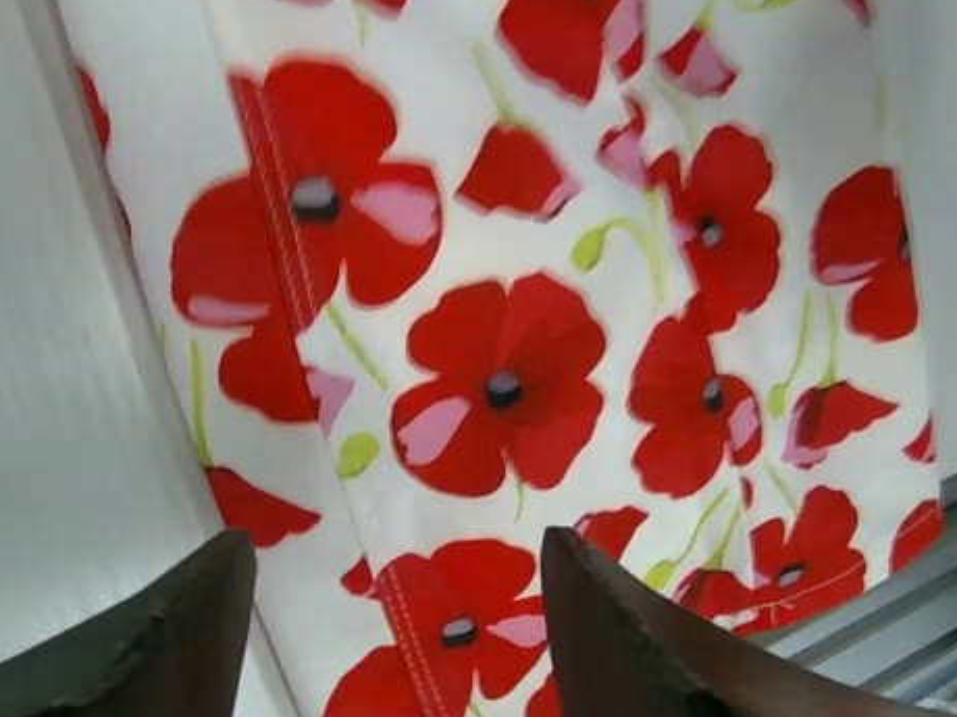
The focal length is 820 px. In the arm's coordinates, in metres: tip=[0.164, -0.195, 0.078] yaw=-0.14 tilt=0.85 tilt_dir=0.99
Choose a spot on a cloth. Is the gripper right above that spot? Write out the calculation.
Cloth: pixel (525, 242)
Going straight down, the gripper lands at: (295, 492)
Error right in the image ~ 0.063 m
Error up in the image ~ 0.060 m
Image right, in the arm's axes = (cos(yaw), sin(yaw)) = (cos(-0.14), sin(-0.14)) = (0.990, -0.140)
Image up, in the arm's axes = (-sin(yaw), cos(yaw)) = (0.140, 0.990)
Move = error right * image right + error up * image up = 0.063 * (0.990, -0.140) + 0.060 * (0.140, 0.990) = (0.071, 0.051) m
New position = tip + move = (0.164, -0.195) + (0.071, 0.051) = (0.235, -0.144) m
Distance to move = sqrt(0.071**2 + 0.051**2) = 0.087 m
Lined up (within 0.02 m)? 0.087 >= 0.02, so no
